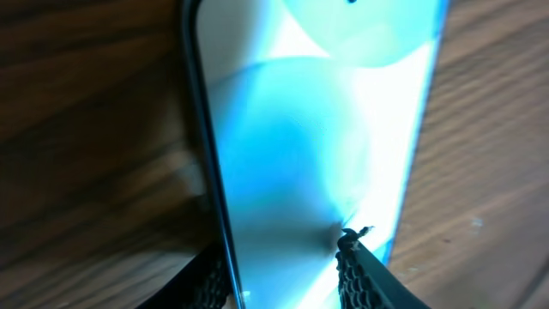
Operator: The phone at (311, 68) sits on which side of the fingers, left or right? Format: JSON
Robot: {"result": "right"}
